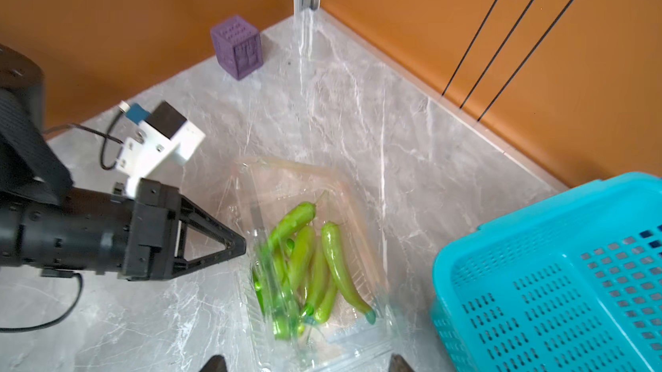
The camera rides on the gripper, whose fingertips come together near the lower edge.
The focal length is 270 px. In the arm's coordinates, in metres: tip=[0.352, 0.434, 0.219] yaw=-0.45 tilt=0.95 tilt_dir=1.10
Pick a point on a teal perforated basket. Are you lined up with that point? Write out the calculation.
Teal perforated basket: at (551, 315)
Going straight down, the gripper lands at: (301, 370)
Offset right in the picture ≈ 0.278 m
Offset up in the picture ≈ 0.053 m
Picture right, in the arm's axes = (cos(yaw), sin(yaw)) = (cos(-0.45), sin(-0.45)) = (0.900, -0.435)
Picture up, in the arm's axes = (-sin(yaw), cos(yaw)) = (0.435, 0.900)
Move = offset right · picture right + offset up · picture up = 0.278 · (0.900, -0.435) + 0.053 · (0.435, 0.900) = (0.273, -0.073) m
Target = tip + move = (0.352, 0.434) + (0.273, -0.073) = (0.625, 0.361) m
Length of the move = √(0.273² + (-0.073)²) = 0.283 m
Lined up (within 0.02 m)? 0.283 ≥ 0.02, so no
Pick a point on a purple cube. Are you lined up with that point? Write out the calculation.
Purple cube: at (240, 47)
Going straight down, the gripper lands at: (301, 370)
Offset right in the picture ≈ -0.102 m
Offset up in the picture ≈ 0.409 m
Picture right, in the arm's axes = (cos(yaw), sin(yaw)) = (cos(-0.45), sin(-0.45)) = (0.900, -0.435)
Picture up, in the arm's axes = (-sin(yaw), cos(yaw)) = (0.435, 0.900)
Move = offset right · picture right + offset up · picture up = -0.102 · (0.900, -0.435) + 0.409 · (0.435, 0.900) = (0.086, 0.412) m
Target = tip + move = (0.352, 0.434) + (0.086, 0.412) = (0.438, 0.846) m
Length of the move = √(0.086² + 0.412²) = 0.421 m
Lined up (within 0.02 m)? 0.421 ≥ 0.02, so no
